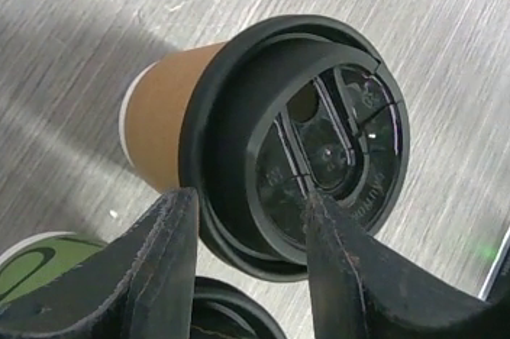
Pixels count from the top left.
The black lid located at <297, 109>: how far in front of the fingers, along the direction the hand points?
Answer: approx. 3.3 cm
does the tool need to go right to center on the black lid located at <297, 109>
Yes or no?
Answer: yes
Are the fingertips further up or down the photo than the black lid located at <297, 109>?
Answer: down
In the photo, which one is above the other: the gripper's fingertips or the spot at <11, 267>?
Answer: the gripper's fingertips
